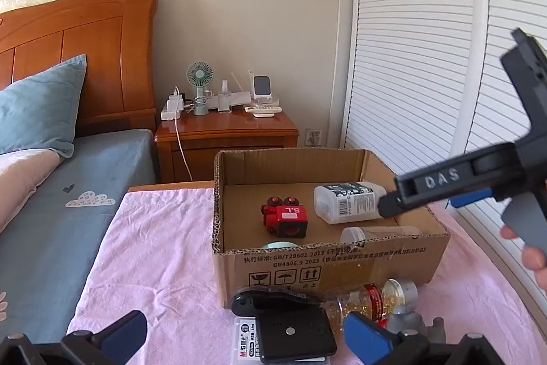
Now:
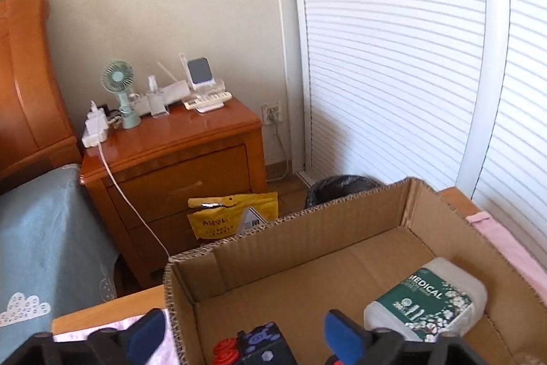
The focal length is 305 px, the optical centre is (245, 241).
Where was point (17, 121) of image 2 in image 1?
[113, 84]
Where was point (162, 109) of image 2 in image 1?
[227, 108]
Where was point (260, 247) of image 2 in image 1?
[267, 161]
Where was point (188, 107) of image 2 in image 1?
[247, 110]
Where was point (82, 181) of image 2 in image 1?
[155, 139]
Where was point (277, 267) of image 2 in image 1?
[275, 179]
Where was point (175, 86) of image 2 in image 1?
[240, 94]
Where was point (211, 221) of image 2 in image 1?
hidden
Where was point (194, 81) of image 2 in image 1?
[256, 92]
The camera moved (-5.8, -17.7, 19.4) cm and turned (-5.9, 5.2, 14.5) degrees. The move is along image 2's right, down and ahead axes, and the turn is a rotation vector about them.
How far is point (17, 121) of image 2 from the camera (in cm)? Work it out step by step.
Same point in image 1: (113, 84)
Lens distortion: too large to triangulate
Depth ≈ 63.6 cm
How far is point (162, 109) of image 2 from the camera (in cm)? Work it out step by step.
Same point in image 1: (227, 108)
Lens distortion: too large to triangulate
Depth ≈ 83.4 cm
